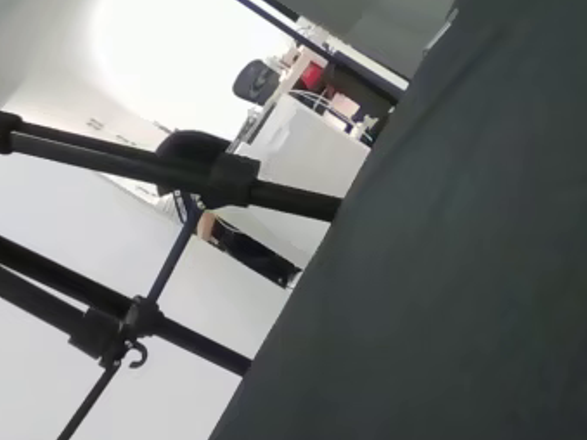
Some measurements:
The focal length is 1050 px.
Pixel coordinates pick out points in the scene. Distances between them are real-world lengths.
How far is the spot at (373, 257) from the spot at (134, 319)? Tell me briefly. approx 473 millimetres
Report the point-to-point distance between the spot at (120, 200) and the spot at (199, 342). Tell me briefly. Roughly 1432 millimetres.
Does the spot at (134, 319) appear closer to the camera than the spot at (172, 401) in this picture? yep
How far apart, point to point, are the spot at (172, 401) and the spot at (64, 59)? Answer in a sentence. The distance is about 5398 millimetres.
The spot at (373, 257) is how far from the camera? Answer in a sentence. That's 507 millimetres.
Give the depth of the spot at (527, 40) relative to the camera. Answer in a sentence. I'd estimate 473 millimetres.
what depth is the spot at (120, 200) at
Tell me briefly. 2433 millimetres or so.
